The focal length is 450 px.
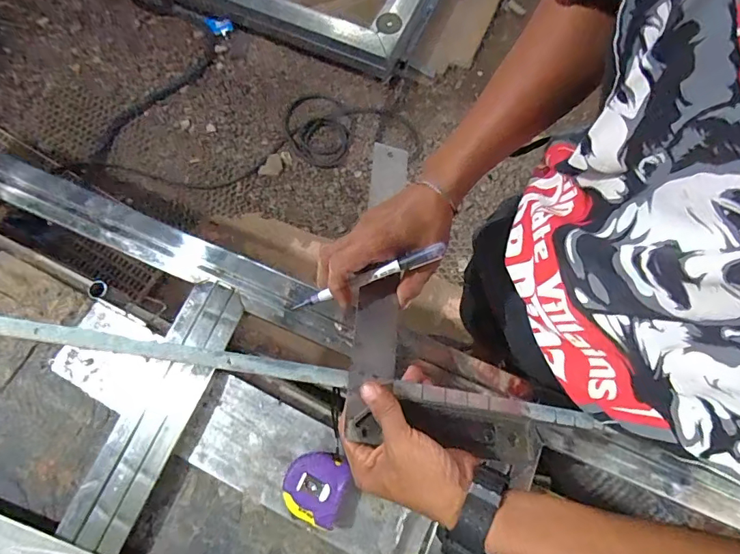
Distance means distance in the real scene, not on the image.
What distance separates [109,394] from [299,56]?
1.418 metres

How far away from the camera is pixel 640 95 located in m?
0.244

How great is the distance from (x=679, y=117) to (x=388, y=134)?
1.409 metres

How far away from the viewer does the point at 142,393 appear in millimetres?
554

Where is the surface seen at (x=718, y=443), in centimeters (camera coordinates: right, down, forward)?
(20.7, 9.9, 27.0)

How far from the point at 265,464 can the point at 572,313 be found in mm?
394

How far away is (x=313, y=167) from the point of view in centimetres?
152.6

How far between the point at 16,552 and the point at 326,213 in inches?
44.84

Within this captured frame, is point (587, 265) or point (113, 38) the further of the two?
point (113, 38)

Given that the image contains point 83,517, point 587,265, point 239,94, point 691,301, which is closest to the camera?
point 691,301

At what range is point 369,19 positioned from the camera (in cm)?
178.8

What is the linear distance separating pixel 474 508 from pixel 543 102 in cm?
34.1

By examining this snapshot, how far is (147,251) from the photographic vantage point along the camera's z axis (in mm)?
589

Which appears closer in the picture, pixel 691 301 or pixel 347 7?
pixel 691 301

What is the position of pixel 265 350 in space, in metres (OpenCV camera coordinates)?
(-0.132, 0.093, 0.577)

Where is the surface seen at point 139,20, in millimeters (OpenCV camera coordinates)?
(-832, -925, 1640)

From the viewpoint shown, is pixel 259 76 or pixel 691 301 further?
pixel 259 76

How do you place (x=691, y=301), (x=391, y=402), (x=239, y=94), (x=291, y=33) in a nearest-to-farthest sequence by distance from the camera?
(x=691, y=301) < (x=391, y=402) < (x=291, y=33) < (x=239, y=94)

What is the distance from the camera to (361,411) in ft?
1.324

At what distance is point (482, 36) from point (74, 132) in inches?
57.69

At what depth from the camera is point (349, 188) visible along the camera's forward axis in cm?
151.3

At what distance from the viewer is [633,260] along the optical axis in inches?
10.28

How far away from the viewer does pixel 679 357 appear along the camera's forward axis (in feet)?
0.920
